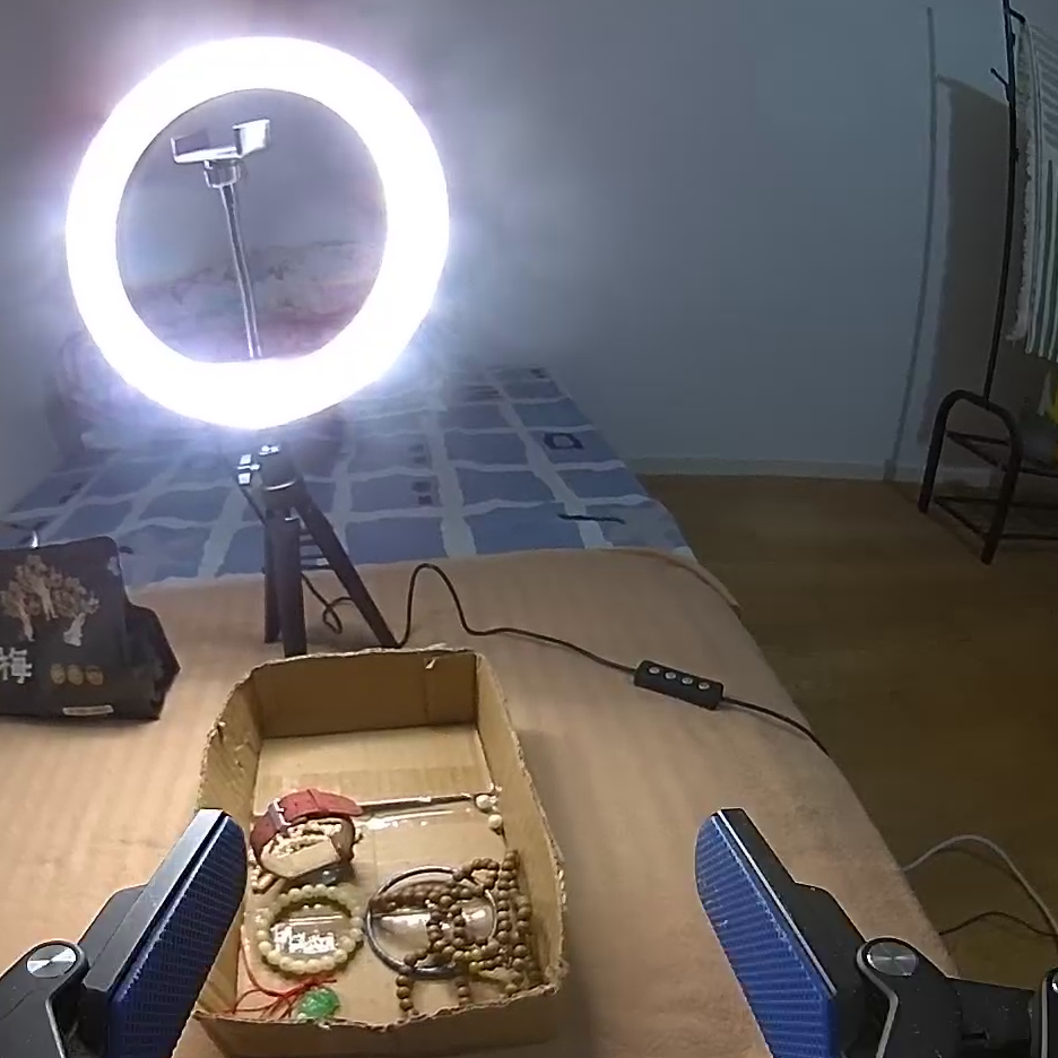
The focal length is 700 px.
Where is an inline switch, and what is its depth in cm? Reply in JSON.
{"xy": [678, 686], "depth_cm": 51.0}
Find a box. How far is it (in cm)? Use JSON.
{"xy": [373, 1034], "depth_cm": 25.4}
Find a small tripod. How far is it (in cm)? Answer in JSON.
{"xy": [287, 569], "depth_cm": 47.8}
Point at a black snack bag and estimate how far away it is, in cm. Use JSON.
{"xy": [34, 633], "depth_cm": 47.0}
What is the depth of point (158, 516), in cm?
85.9
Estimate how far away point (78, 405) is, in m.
1.078
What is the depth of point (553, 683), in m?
0.534
